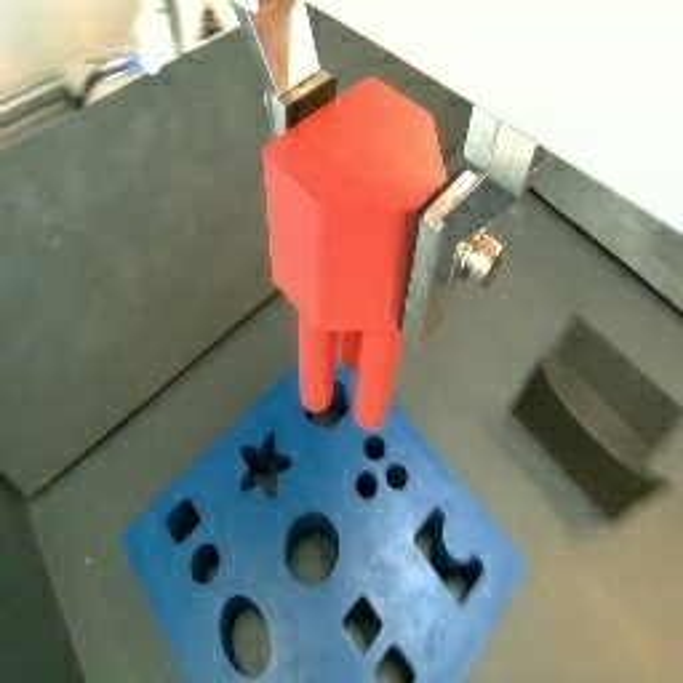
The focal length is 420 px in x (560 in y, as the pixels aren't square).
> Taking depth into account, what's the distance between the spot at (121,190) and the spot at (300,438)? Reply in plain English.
Around 24.5 cm.
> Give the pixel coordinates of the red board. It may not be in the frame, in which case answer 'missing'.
missing
